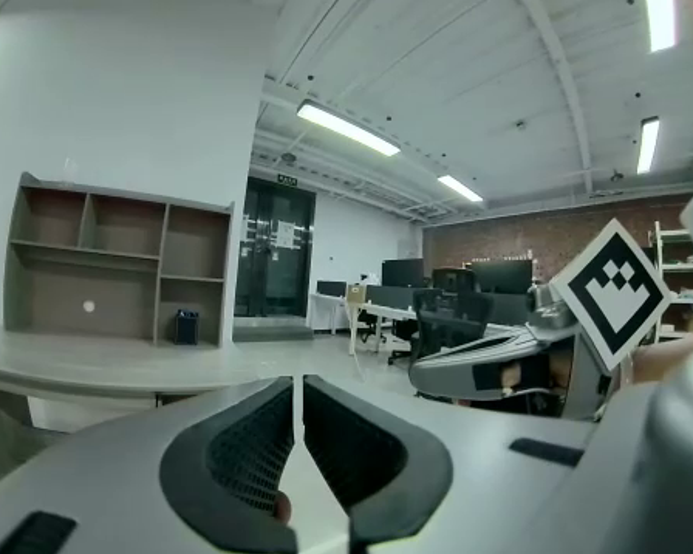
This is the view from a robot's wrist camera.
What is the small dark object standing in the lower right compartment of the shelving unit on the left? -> It appears to be a dark, open-topped container resembling a pen holder.
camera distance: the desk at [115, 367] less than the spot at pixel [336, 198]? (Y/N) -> Y
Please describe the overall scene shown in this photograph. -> The photograph shows an indoor office space viewed through a wide-angle lens, with a pair of dark gripper jaws in the foreground. A desk with a shelving unit stands on the left, while workstations with monitors and a dark office chair occupy the background. Bright rectangular lights hang from the pale ceiling.
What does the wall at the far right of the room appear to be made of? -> The wall appears to be made of reddish-brown brick.
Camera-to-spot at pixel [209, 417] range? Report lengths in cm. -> Somewhere near 6.2 cm.
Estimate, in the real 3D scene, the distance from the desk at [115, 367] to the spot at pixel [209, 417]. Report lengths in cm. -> ~71.3 cm
